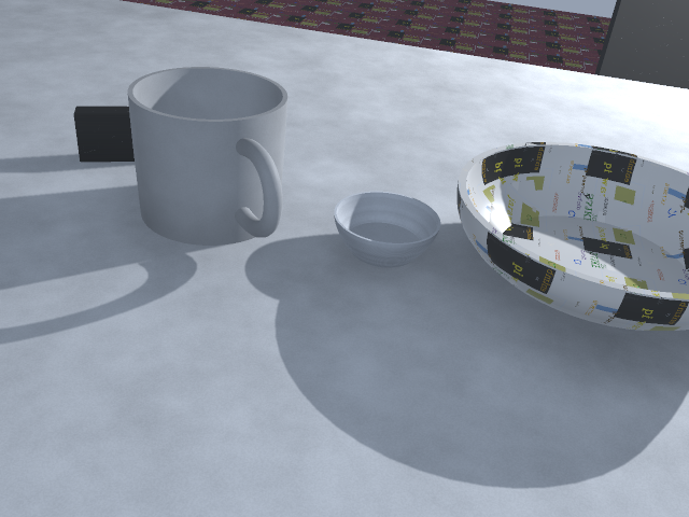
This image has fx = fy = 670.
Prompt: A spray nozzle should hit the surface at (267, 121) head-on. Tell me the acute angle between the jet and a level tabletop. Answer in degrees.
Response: 0 deg

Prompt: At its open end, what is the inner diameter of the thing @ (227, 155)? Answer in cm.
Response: 8.5 centimeters

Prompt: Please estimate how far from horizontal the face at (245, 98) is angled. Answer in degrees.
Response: 89 deg

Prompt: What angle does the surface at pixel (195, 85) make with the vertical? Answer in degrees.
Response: 1 deg

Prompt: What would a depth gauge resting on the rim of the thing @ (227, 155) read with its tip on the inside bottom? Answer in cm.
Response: 7.5 centimeters

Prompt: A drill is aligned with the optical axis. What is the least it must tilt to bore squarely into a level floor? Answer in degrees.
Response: 57 deg

